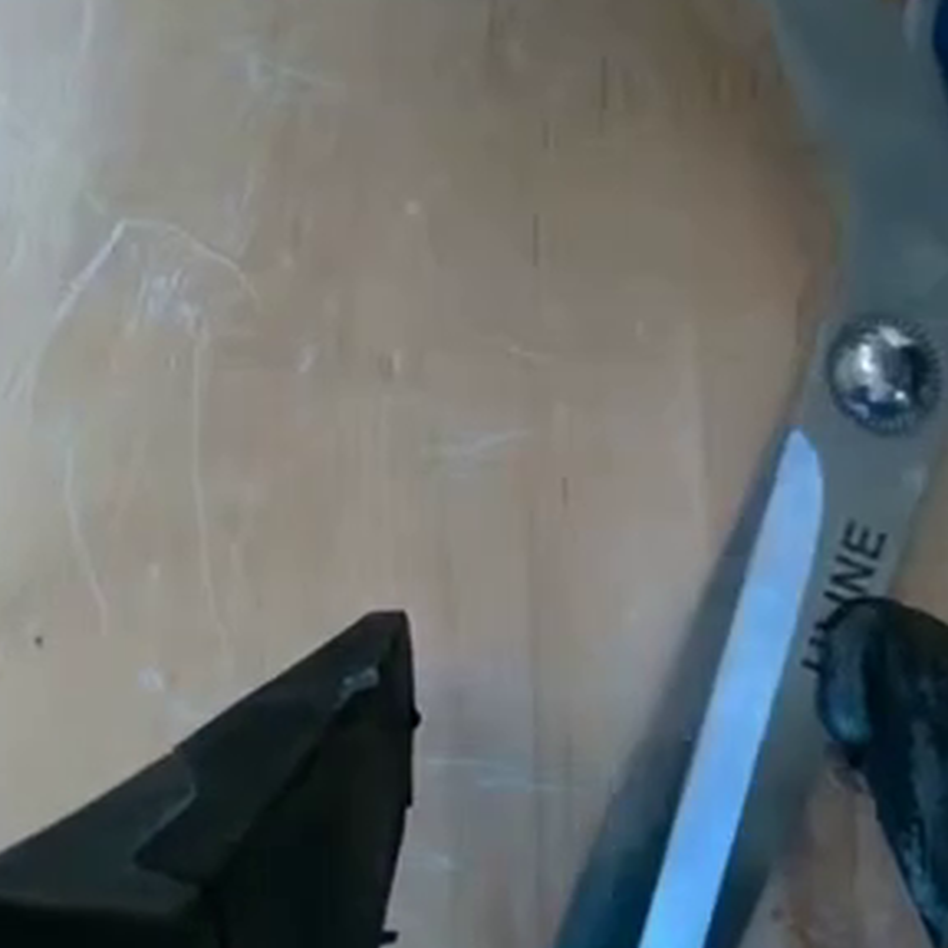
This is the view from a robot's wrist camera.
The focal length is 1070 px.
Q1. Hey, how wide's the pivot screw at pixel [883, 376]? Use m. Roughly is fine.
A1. 0.01 m

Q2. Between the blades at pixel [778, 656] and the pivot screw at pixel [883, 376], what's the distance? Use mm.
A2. 28 mm

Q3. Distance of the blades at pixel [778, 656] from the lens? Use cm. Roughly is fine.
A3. 10 cm

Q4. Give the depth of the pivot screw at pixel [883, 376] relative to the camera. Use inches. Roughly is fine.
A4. 4 in

